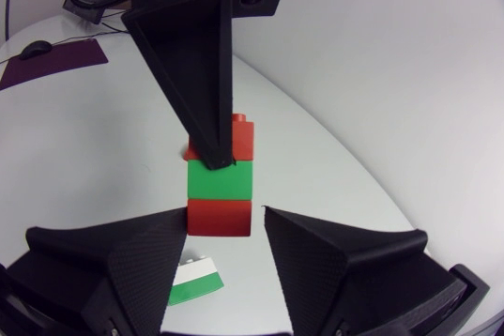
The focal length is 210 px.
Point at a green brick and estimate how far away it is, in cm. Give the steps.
Pixel: (224, 184)
Endpoints: (188, 179), (252, 179)
Span in pixels = 252 - 188 = 64 px
Real span ≈ 3.1 cm
Distance = focal length × real span / span in pixels = 210 × 3.1 / 64 = 10.2 cm
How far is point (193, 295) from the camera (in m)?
0.184
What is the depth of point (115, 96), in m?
0.403
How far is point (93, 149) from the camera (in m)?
0.294
